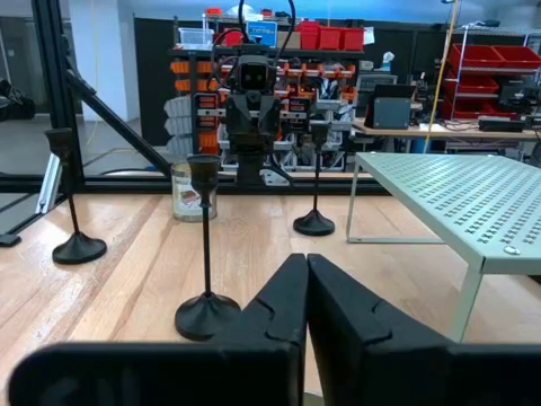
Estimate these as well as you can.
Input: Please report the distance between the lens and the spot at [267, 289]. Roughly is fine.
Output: Approx. 8 cm.
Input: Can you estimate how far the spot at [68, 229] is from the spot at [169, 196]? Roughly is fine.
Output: Approx. 20 cm.
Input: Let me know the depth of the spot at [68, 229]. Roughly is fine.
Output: Approx. 57 cm.
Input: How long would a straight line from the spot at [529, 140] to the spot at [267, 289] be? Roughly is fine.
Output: Approx. 282 cm.
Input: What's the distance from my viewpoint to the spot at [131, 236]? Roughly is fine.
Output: Approx. 55 cm.
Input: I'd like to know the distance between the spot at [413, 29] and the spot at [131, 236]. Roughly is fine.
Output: Approx. 413 cm.
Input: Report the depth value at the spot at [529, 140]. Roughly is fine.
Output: Approx. 233 cm.
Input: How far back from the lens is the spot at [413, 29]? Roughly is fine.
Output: Approx. 383 cm.
